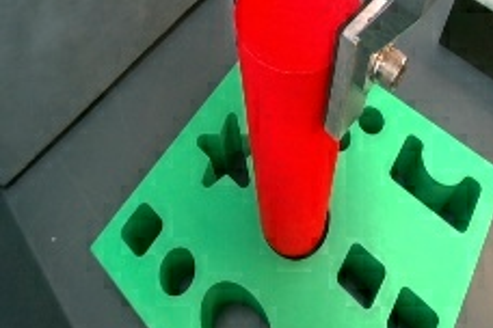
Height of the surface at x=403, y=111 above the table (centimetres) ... 5.1
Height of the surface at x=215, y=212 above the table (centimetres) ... 5.0
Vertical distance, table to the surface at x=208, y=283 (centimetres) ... 5.0
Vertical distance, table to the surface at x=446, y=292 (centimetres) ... 5.0
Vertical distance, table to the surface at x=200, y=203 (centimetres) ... 5.0
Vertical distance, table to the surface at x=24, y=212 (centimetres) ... 0.0
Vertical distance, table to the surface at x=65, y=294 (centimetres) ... 0.0
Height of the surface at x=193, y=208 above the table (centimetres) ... 5.0
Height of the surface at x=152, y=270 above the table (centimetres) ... 5.0
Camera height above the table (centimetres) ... 29.4
